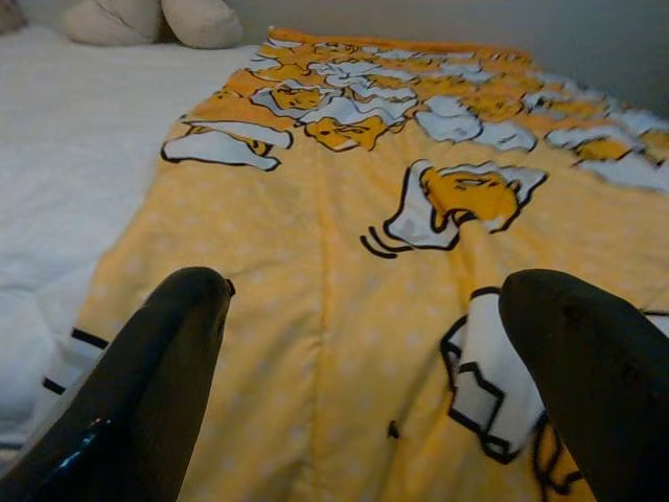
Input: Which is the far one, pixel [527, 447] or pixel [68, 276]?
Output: pixel [68, 276]
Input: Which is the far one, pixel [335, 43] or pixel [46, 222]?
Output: pixel [335, 43]
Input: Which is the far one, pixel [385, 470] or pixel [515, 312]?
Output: pixel [385, 470]
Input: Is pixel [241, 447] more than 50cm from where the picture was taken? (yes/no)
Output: no
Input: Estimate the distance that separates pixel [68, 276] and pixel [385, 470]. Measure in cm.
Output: 28.1cm
